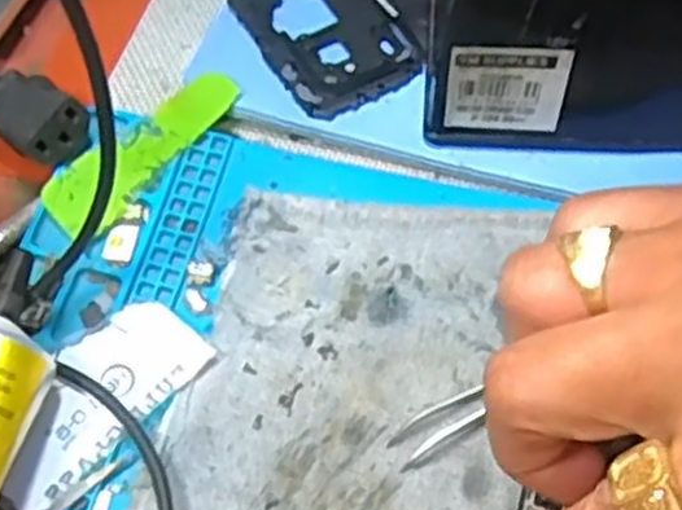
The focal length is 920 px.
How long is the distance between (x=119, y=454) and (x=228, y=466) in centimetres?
3.0

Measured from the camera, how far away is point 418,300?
0.271 metres

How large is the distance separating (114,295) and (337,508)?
0.093 meters

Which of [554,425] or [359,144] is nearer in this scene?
[554,425]

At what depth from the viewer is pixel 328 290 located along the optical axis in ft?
0.903

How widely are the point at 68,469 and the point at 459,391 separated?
11.1 cm

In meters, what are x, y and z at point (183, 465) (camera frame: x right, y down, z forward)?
(-0.043, 0.058, 0.251)

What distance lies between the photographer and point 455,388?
25.8 cm

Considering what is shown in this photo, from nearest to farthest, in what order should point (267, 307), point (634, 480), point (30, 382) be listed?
point (634, 480), point (30, 382), point (267, 307)

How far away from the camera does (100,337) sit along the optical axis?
267 mm

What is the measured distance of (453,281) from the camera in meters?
0.272

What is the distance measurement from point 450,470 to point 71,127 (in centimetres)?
15.8

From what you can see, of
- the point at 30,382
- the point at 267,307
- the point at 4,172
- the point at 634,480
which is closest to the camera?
the point at 634,480

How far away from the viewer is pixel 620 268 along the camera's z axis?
19.7 cm

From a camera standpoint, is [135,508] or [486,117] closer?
[135,508]

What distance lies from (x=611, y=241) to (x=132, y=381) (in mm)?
138

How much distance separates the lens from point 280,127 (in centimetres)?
30.4

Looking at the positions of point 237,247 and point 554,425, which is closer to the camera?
point 554,425

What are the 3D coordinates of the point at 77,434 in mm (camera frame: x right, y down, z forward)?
(-74, 50, 254)

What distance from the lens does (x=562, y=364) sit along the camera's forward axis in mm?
189

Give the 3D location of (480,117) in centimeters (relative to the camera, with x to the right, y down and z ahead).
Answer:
(4.3, -4.2, 28.3)

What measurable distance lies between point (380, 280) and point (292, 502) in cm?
7.1

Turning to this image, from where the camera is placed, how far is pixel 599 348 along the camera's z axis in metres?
0.186
